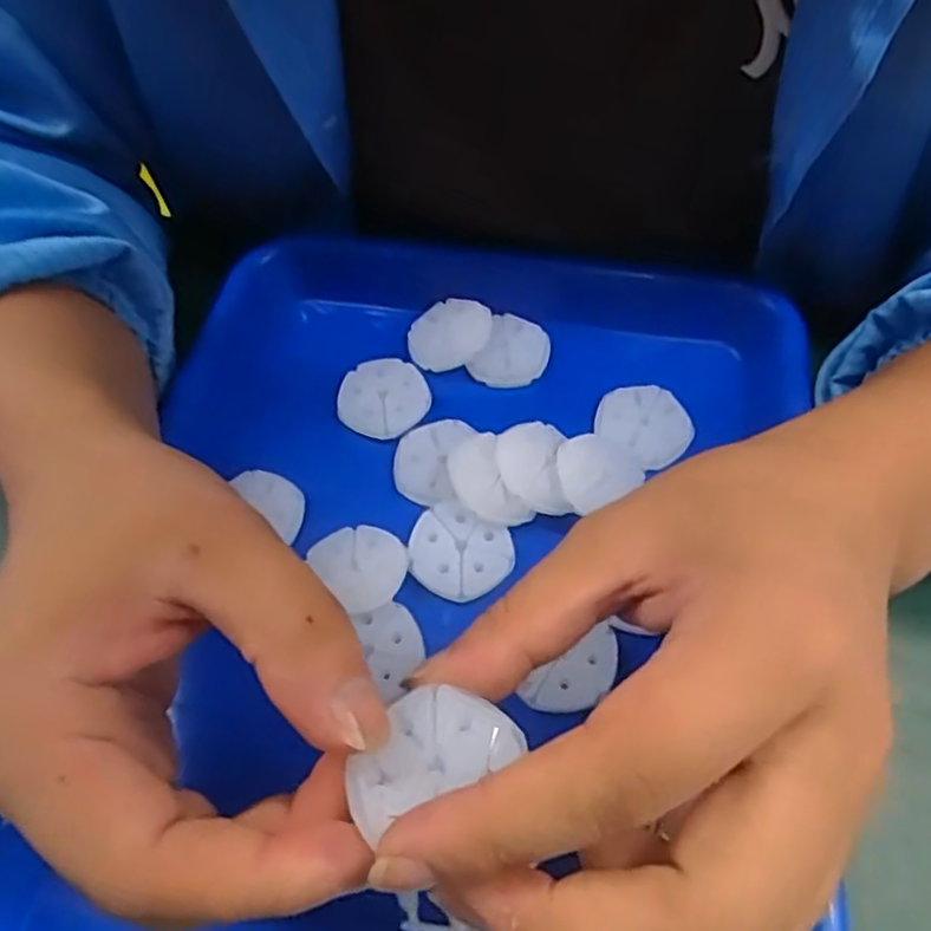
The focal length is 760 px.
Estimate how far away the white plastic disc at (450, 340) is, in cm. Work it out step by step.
Endpoints: (407, 336), (490, 335)
True span ≈ 3.7 cm
Span in pixels = √((490 - 407)² + (336 - 335)²) = 83 px
Distance from the camera = focal length × true span / span in pixels = 760 × 3.7 / 83 = 33.9 cm
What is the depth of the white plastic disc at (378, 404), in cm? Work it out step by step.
Endpoints: (336, 399), (431, 399)
True span ≈ 4.0 cm
Span in pixels = 431 - 336 = 95 px
Distance from the camera = focal length × true span / span in pixels = 760 × 4.0 / 95 = 32.0 cm
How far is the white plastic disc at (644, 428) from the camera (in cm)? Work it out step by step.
Endpoints: (605, 394), (684, 454)
True span ≈ 4.0 cm
Span in pixels = √((684 - 605)² + (454 - 394)²) = 99 px
Distance from the camera = focal length × true span / span in pixels = 760 × 4.0 / 99 = 30.7 cm
